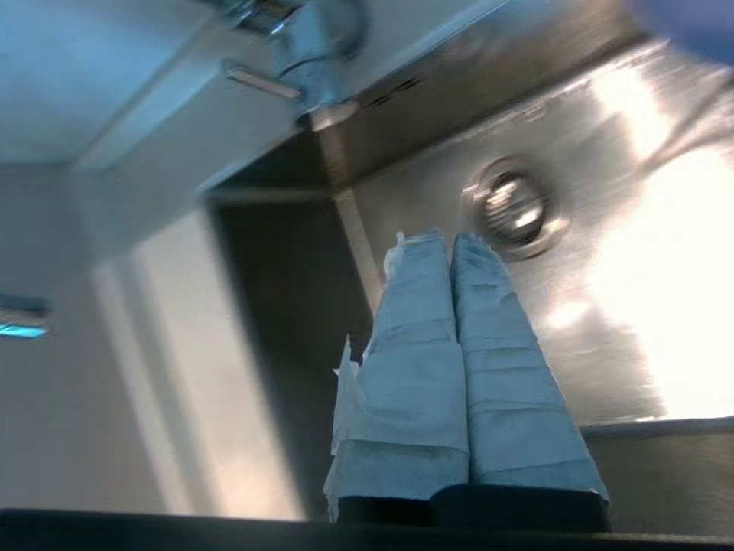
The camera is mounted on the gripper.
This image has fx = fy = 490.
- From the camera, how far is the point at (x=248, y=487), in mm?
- Roughly 595 mm
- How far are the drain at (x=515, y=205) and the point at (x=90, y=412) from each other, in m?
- Roughly 0.547 m
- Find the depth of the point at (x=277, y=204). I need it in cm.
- Roughly 62.8 cm
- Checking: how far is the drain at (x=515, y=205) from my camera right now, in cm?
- Roughly 56.1 cm
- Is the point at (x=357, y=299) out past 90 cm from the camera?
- Nope
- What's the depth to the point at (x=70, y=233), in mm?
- Roughly 607 mm
